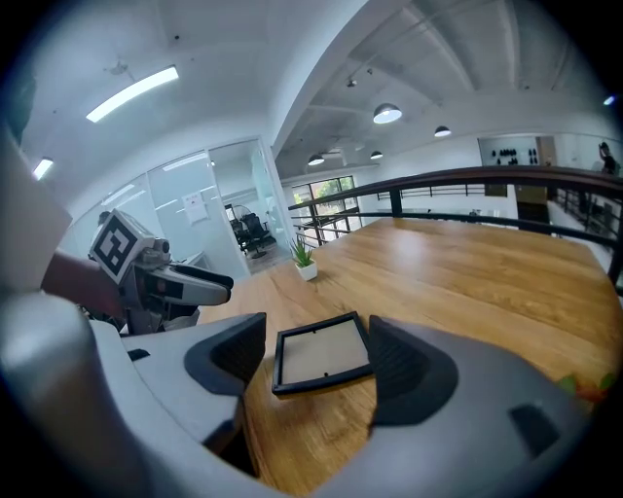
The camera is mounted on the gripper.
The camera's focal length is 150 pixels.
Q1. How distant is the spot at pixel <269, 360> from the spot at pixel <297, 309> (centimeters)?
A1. Somewhere around 12.5 cm.

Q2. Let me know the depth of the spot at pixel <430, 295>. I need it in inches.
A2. 9.2 in.

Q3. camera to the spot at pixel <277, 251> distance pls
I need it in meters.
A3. Close to 3.597 m.

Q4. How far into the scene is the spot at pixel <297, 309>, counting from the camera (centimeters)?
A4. Looks like 31.2 cm.

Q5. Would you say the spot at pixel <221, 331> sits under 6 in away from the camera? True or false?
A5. true

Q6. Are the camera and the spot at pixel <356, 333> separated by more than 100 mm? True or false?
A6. true

